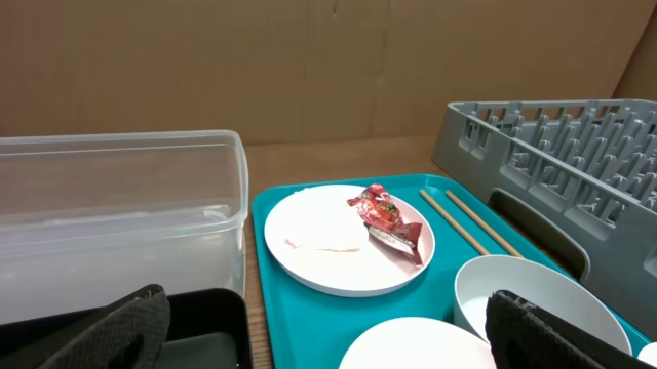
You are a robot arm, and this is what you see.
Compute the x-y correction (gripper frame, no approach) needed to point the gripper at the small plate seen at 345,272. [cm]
The in-plane displacement from the gripper axis to the small plate seen at 345,272 amounts to 1.6 cm right and 15.3 cm down.
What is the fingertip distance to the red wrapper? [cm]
My estimate: 26.4 cm.
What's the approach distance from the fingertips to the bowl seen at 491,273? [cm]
16.7 cm from the fingertips.
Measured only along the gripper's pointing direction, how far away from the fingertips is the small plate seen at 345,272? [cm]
19.2 cm or so.
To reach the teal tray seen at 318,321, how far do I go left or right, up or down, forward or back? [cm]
Move the gripper 0.9 cm left, 16.0 cm down and 13.5 cm forward.
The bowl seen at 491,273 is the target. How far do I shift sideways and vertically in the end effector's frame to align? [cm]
The in-plane displacement from the gripper axis to the bowl seen at 491,273 amounts to 14.8 cm right and 13.4 cm down.
